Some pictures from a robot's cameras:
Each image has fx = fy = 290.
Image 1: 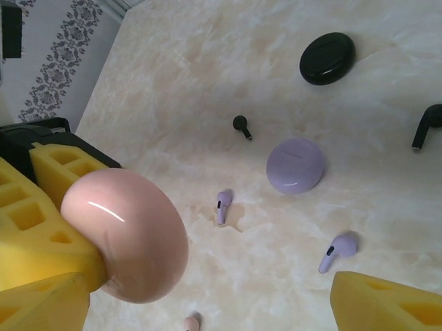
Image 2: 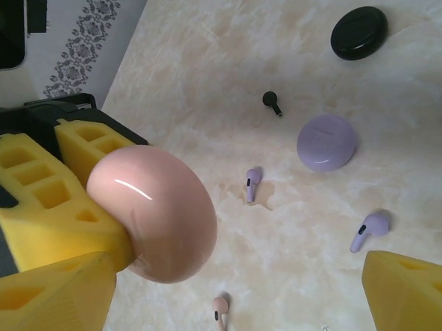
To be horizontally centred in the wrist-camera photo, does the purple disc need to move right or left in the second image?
Left.
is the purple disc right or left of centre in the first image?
Right.
